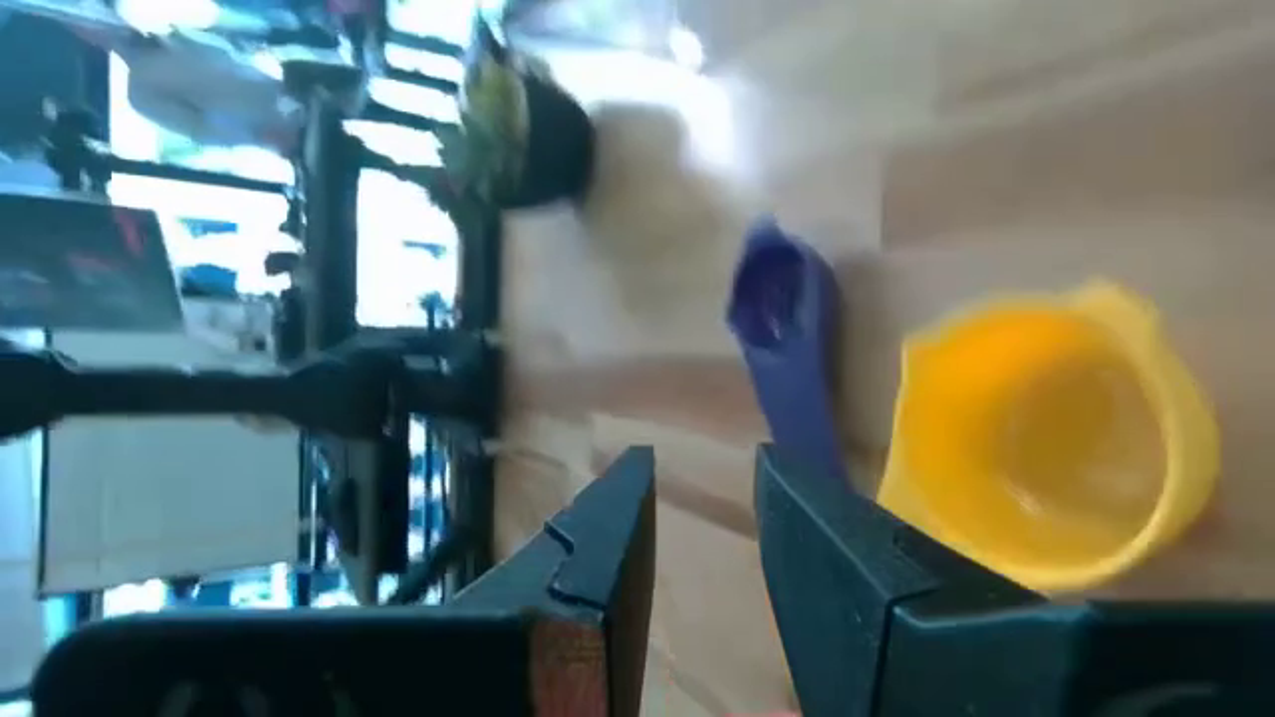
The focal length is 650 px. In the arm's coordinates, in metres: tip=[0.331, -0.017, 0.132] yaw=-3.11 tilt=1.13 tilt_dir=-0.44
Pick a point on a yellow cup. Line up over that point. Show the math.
Yellow cup: at (1046, 449)
Where the gripper would land: (1139, 446)
Gap right in the image ≈ -0.023 m
Gap up in the image ≈ -0.002 m
Image right, in the arm's axes = (cos(yaw), sin(yaw)) = (cos(-3.11), sin(-3.11)) = (-1.000, -0.032)
Image up, in the arm's axes = (-sin(yaw), cos(yaw)) = (0.032, -1.000)
Move = gap right * image right + gap up * image up = -0.023 * (-1.000, -0.032) + (-0.002) * (0.032, -1.000) = (0.023, 0.003) m
New position = tip + move = (0.331, -0.017) + (0.023, 0.003) = (0.354, -0.014) m
Distance to move = sqrt(0.023^2 + 0.003^2) = 0.023 m
Lined up before the move (within 0.02 m)? 0.023 >= 0.02, so no
